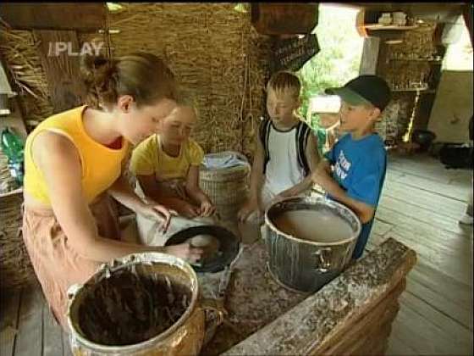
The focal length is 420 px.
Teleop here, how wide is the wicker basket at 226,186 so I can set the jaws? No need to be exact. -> ~0.3 meters
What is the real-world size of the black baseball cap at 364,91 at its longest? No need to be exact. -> ~0.3 meters
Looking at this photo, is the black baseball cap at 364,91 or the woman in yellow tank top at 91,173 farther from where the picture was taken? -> the black baseball cap
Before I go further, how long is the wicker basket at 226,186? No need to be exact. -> ~0.5 meters
